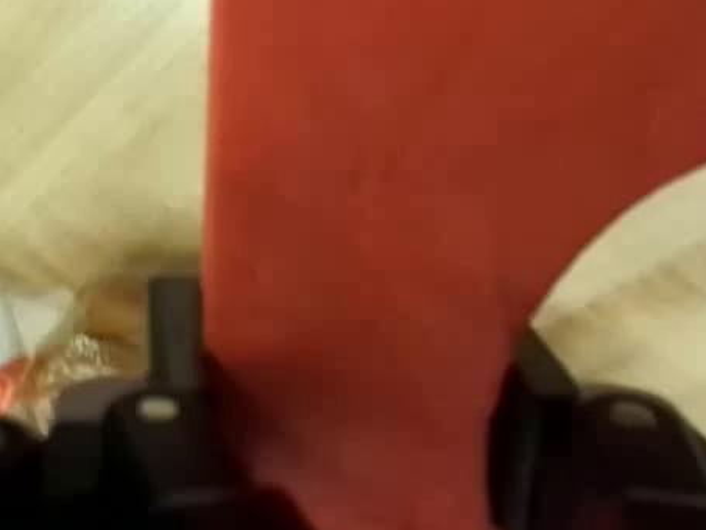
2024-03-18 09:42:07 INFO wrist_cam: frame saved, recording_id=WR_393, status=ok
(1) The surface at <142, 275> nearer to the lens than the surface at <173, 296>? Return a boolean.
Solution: False
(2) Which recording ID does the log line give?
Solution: The recording ID in the log line is WR_393.
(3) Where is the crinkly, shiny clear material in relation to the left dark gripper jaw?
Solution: The crinkly, shiny clear material is to the left of the left gripper jaw.
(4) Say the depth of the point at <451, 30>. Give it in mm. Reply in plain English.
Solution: Its depth is about 120 millimeters.
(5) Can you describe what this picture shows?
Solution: A blurry close-up shows a large, smooth red object with a curved edge between two dark gripper jaws, above a pale, wood-like surface.
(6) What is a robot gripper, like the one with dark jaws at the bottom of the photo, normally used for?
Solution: It is normally used for grasping and holding objects so they can be moved.
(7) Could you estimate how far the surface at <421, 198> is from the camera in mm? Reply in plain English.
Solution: The depth is 127 millimeters.
